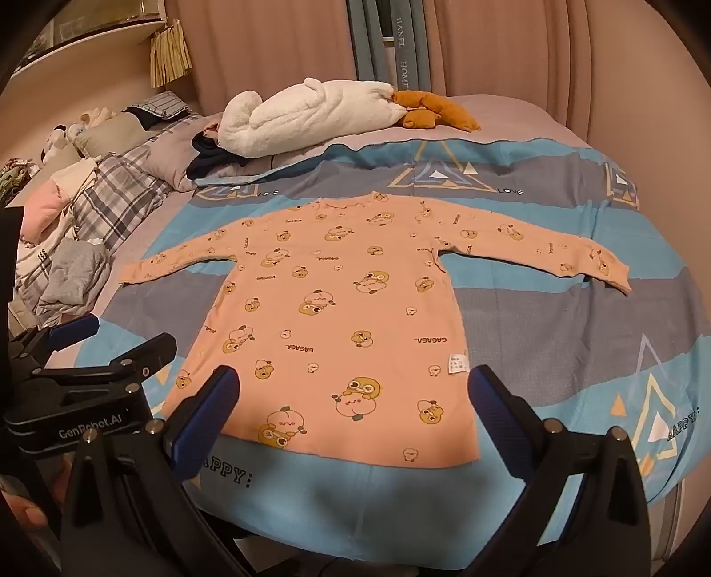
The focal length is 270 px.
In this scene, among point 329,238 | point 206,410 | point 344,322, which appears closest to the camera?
point 206,410

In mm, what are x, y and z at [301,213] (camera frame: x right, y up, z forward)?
(-108, 152, 512)

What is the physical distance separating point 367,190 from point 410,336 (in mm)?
370

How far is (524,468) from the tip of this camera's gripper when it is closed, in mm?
88

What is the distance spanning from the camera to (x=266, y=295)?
0.373 meters

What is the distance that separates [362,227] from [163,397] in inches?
16.02

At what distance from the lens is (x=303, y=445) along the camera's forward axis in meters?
0.227

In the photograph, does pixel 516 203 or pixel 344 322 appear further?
pixel 516 203

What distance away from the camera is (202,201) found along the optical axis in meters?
0.672

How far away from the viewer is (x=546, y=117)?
726 millimetres

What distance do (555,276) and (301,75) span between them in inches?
56.24

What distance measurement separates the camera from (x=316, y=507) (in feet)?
0.607

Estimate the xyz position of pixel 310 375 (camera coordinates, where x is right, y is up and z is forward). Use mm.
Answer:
(-50, -89, 280)

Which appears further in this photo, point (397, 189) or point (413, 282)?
point (397, 189)

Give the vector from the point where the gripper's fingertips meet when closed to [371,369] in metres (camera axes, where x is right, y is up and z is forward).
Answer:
(0.014, -0.044, 0.148)

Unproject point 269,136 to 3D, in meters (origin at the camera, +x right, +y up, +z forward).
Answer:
(-0.231, 0.404, 0.609)

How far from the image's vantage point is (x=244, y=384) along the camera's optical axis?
0.278 meters

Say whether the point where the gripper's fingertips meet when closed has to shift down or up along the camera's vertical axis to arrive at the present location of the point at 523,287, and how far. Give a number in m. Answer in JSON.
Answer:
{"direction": "up", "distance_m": 0.041}

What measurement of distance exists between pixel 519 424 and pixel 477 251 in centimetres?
34.5

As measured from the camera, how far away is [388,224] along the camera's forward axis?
45.3cm

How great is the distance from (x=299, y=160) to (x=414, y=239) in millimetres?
444

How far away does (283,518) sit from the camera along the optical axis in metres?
0.178

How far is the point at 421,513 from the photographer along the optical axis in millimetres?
172

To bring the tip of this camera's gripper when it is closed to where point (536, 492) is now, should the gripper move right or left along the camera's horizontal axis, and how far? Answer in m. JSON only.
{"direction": "right", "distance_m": 0.043}

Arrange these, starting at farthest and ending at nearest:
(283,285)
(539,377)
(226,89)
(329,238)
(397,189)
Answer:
(226,89) > (397,189) > (329,238) > (283,285) > (539,377)

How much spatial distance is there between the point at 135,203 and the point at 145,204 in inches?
1.79
